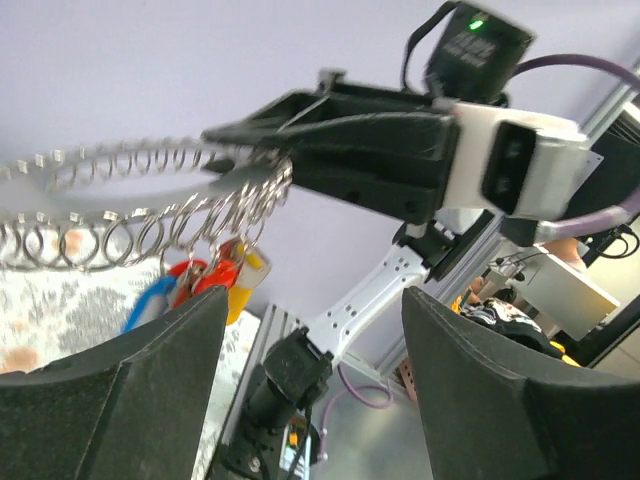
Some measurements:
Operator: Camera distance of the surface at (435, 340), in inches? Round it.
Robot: Roughly 4 in.
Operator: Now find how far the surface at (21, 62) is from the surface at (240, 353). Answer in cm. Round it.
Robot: About 66 cm apart.
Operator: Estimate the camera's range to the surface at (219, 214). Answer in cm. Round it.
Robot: I'd estimate 15 cm.
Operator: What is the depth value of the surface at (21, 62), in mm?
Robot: Roughly 704 mm from the viewpoint.
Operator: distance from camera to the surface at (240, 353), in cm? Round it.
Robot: It's 66 cm away.
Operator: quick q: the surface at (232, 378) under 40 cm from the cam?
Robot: no
